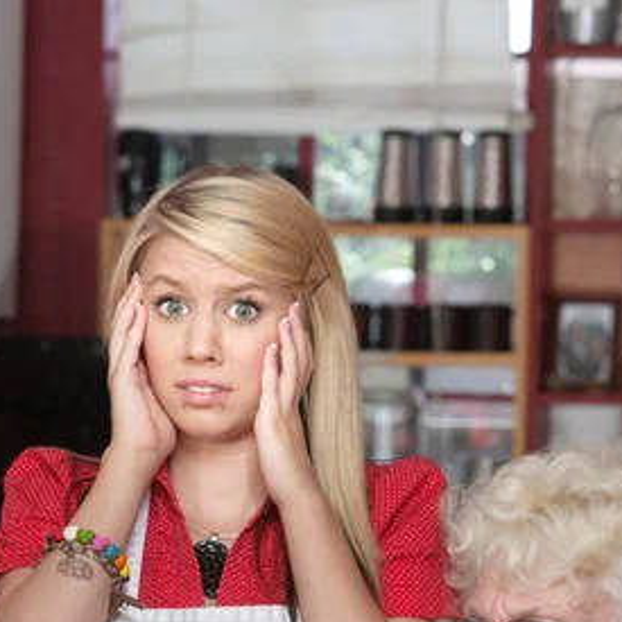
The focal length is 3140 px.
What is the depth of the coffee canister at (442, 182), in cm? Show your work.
Edges: (443, 130), (442, 223)
Physical size: about 19.6 cm
Apparent size = sqrt((443 - 442)^2 + (223 - 130)^2) = 93 px
Distance = focal length * physical size / apparent size = 3140 * 19.6 / 93 = 661.8 cm
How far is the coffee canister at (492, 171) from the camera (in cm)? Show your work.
Edges: (493, 130), (492, 223)
Physical size: about 19.7 cm
Apparent size = sqrt((493 - 492)^2 + (223 - 130)^2) = 93 px
Distance = focal length * physical size / apparent size = 3140 * 19.7 / 93 = 665.1 cm
